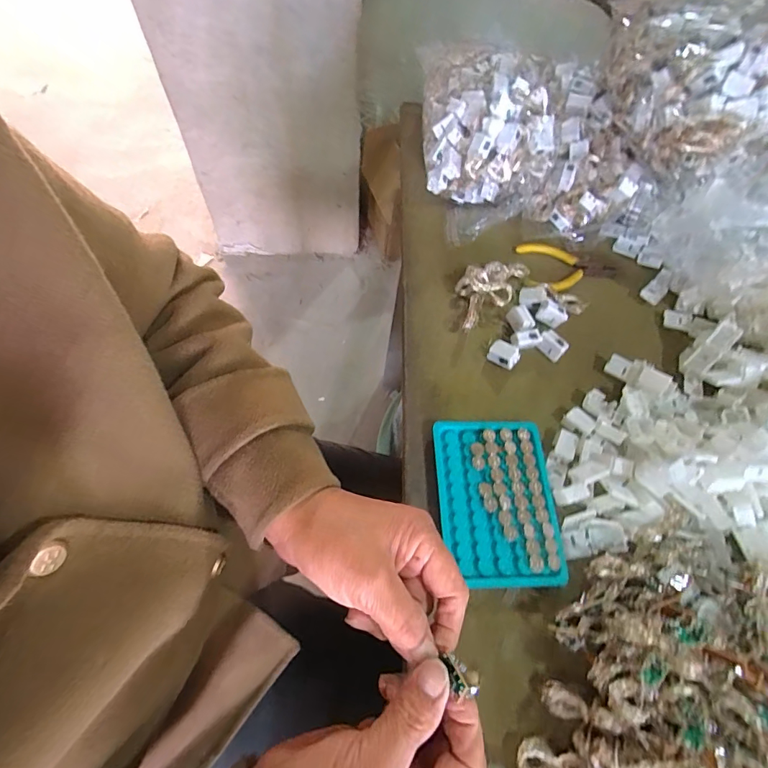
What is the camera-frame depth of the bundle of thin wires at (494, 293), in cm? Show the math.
Edge pixels: (464, 314), (529, 272)
Actual size parallel to the image plane ≈ 8.0 cm
Apparent size = √((529 − 464)² + (314 − 272)²) = 77 px
Focal length ≈ 410 px
Depth = focal length × actual size ÷ apparent size = 410 × 8.0 ÷ 77 = 42.6 cm
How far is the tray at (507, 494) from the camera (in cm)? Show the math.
Edge pixels: (500, 421), (500, 589)
Actual size parallel to the image plane ≈ 13.7 cm
Apparent size = 589 − 421 = 168 px
Depth = focal length × actual size ÷ apparent size = 410 × 13.7 ÷ 168 = 33.4 cm
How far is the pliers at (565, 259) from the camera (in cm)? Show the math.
Edge pixels: (517, 245), (611, 277)
Actual size parallel to the image plane ≈ 11.2 cm
Apparent size = √((611 − 517)² + (277 − 245)²) = 99 px
Depth = focal length × actual size ÷ apparent size = 410 × 11.2 ÷ 99 = 46.4 cm
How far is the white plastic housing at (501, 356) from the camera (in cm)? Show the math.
Edge pixels: (488, 348), (518, 361)
Actual size parallel to the image plane ≈ 3.2 cm
Apparent size = √((518 − 488)² + (361 − 348)²) = 33 px
Depth = focal length × actual size ÷ apparent size = 410 × 3.2 ÷ 33 = 39.8 cm
